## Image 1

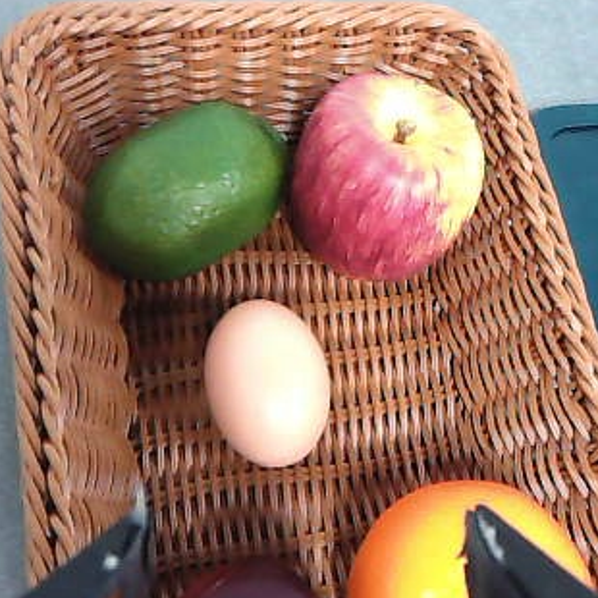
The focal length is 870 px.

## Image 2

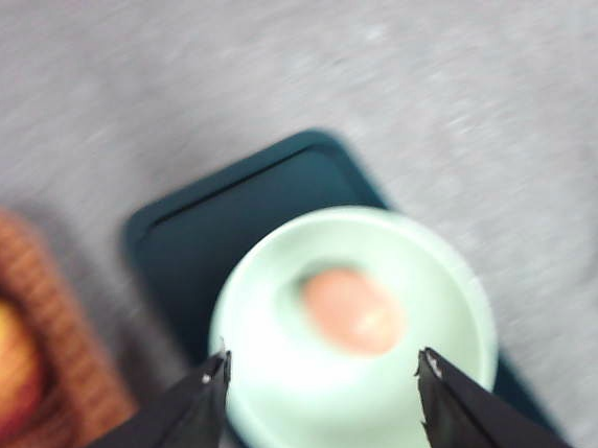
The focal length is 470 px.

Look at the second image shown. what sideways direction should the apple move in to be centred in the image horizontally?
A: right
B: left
A
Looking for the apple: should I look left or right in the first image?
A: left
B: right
B
